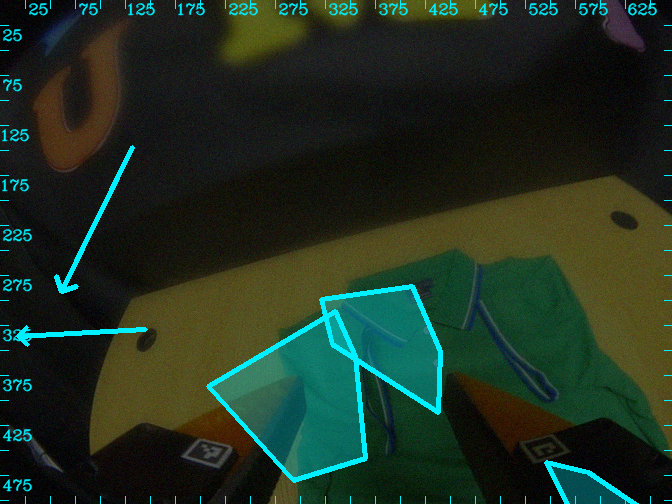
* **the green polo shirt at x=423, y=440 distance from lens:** 7.0 inches
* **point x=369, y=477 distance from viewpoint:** 6.3 inches
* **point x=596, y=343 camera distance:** 6.5 inches
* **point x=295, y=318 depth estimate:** 13.9 inches
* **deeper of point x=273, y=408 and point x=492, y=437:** Point x=273, y=408
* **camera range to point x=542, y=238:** 11.7 inches
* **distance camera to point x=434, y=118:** 12.3 inches
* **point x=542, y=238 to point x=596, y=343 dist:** 7.0 inches
